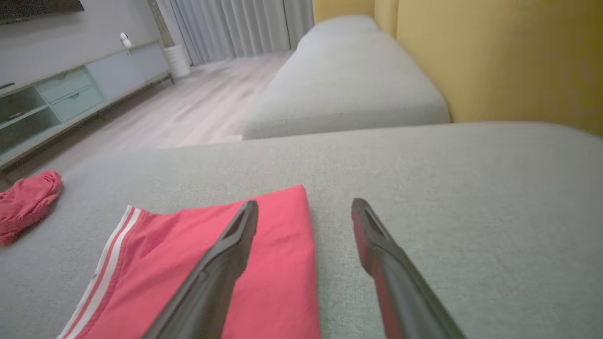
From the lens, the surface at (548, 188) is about 9.8 in away.
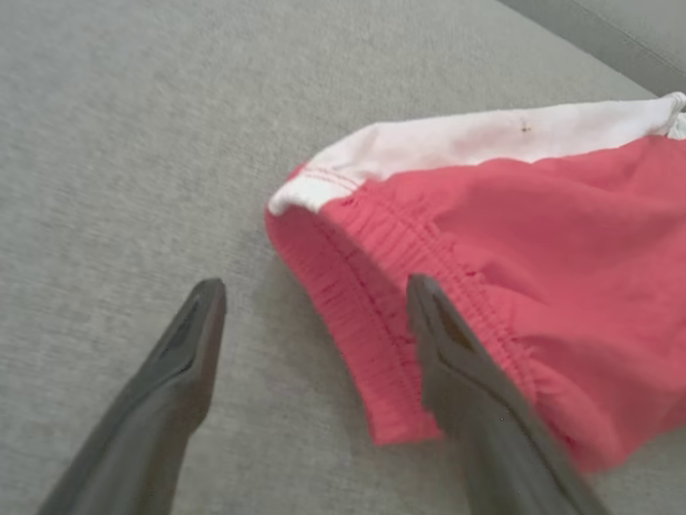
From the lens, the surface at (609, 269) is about 7.7 in away.
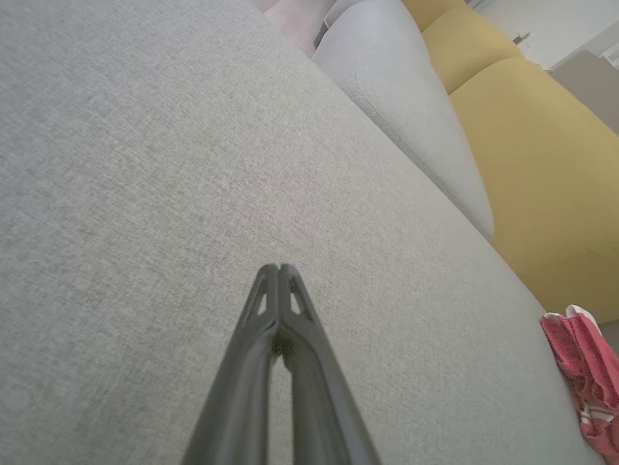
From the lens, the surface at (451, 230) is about 15.6 in away.
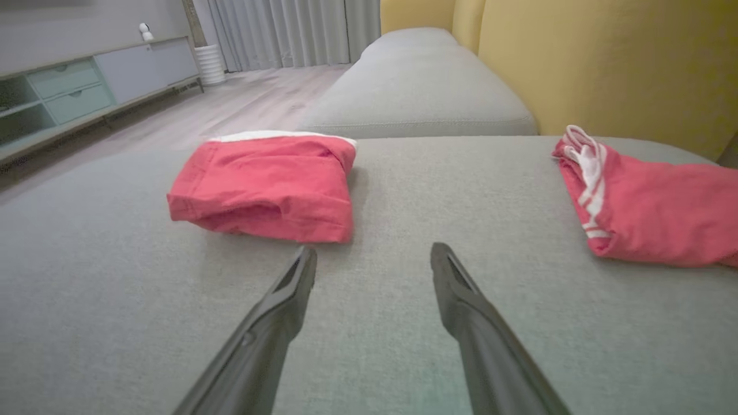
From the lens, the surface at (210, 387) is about 2.3 in away.
